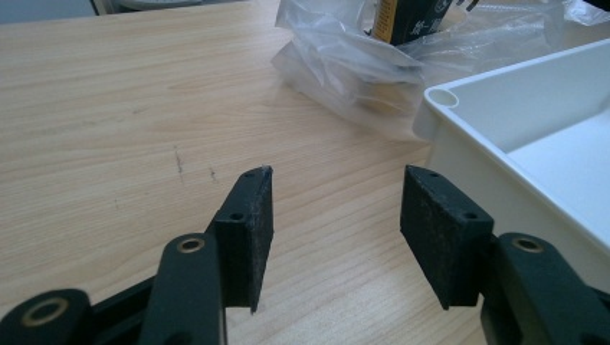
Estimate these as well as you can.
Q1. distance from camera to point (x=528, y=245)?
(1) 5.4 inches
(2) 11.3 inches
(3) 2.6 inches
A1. 3

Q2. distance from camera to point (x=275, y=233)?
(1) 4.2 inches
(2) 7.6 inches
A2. 2

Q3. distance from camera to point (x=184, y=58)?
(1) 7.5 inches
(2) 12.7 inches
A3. 2

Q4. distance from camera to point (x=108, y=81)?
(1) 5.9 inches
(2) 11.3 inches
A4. 2

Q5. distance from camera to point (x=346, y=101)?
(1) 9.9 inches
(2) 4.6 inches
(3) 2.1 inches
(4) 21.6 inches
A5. 1

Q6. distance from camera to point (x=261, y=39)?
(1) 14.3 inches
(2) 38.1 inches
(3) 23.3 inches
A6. 1

